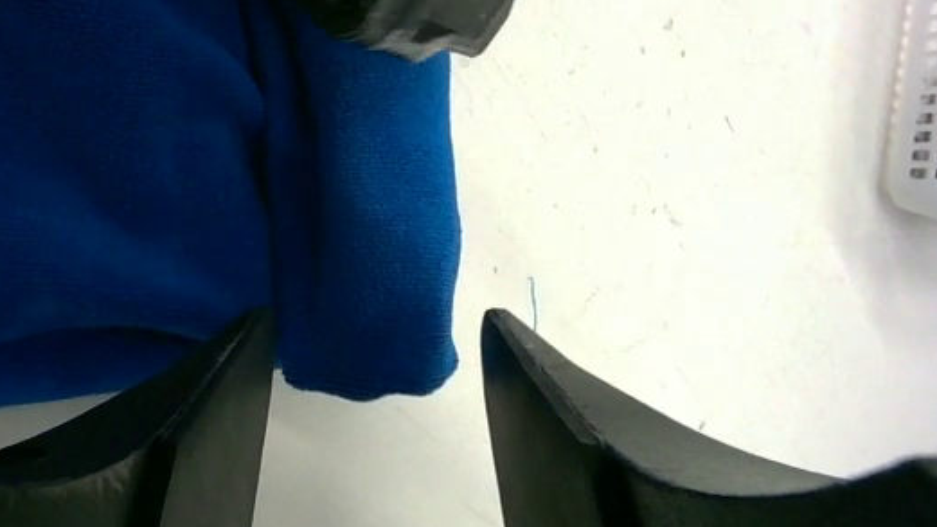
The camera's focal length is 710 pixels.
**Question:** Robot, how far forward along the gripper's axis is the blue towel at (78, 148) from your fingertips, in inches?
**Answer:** 1.2 in

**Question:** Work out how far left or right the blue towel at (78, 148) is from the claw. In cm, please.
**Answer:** left: 6.4 cm

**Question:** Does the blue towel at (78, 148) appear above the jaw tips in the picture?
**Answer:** yes

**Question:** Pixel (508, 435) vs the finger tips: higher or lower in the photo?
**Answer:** lower

